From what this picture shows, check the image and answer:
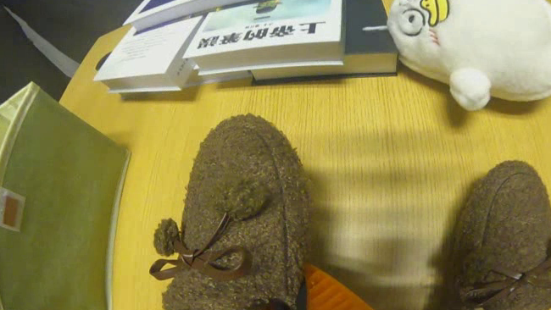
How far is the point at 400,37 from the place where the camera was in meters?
0.23

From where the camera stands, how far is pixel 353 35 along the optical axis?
0.848 ft

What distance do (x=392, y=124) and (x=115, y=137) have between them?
1.237 feet

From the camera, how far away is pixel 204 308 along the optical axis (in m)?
0.10

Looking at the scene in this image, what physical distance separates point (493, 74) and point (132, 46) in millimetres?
439

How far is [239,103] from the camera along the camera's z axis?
32.1cm

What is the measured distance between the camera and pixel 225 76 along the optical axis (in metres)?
0.33

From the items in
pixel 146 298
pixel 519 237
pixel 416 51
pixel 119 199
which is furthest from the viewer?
pixel 119 199

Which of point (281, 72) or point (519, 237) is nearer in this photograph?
point (519, 237)

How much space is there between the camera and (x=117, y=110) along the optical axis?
1.334 feet

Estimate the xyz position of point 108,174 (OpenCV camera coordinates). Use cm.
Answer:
(-20.8, 2.6, 30.3)

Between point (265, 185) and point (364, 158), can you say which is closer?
point (265, 185)

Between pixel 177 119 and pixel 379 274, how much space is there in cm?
30.5

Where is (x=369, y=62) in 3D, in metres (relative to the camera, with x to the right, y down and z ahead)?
(0.094, -0.109, 0.258)

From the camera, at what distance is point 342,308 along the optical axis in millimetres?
91

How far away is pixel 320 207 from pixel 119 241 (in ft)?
0.81

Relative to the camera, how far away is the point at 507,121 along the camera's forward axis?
0.21 meters
